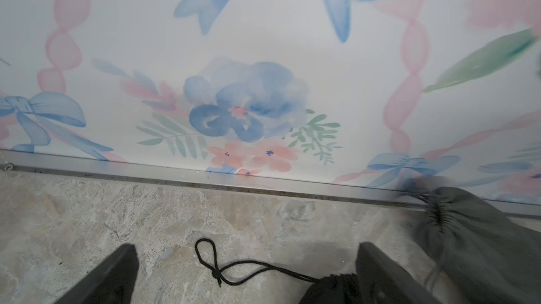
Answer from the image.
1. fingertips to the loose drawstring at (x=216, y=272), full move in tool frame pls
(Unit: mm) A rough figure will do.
41 millimeters left, then 209 millimeters down, then 121 millimeters forward
